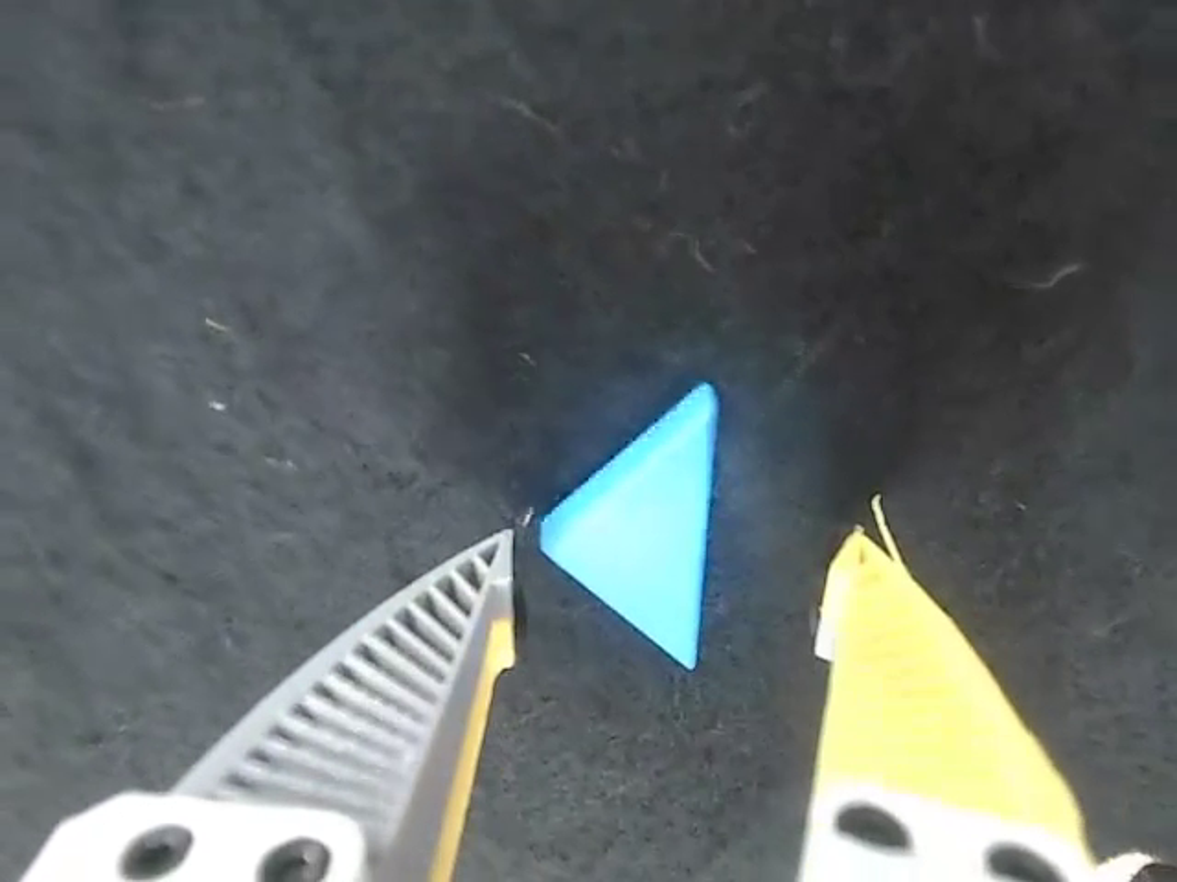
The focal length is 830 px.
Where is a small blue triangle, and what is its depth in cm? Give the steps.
Pixel: (640, 526)
Endpoints: (547, 513), (709, 527)
Size in the image = √((709 - 547)² + (527 - 513)²) = 163 px
Actual size ≈ 2.4 cm
Distance from the camera = focal length · actual size / size in the image = 830 · 2.4 / 163 = 12.2 cm
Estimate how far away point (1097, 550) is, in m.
0.136
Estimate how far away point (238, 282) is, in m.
0.110
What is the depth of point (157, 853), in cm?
7.2
